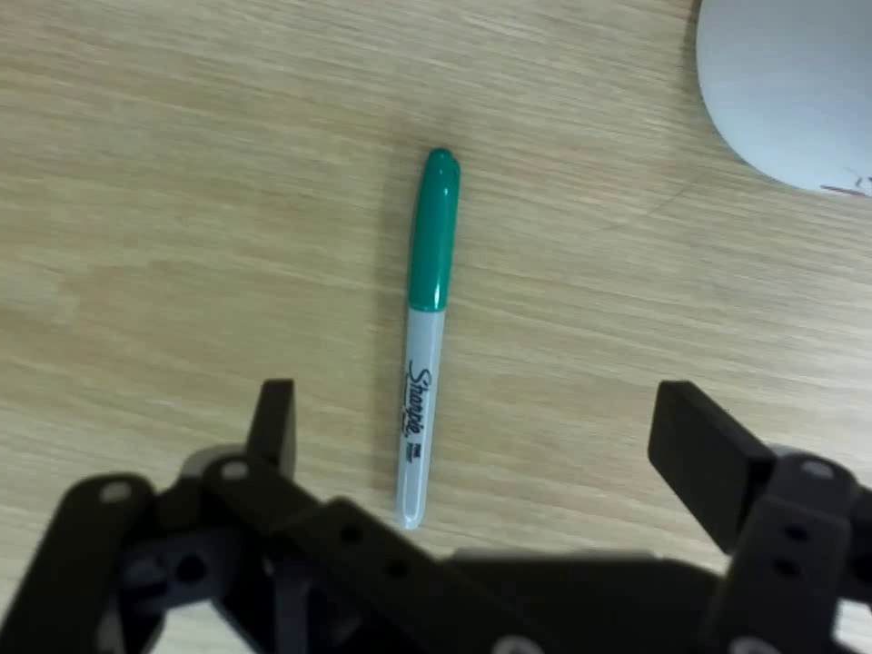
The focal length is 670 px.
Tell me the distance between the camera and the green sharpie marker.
8.1 inches
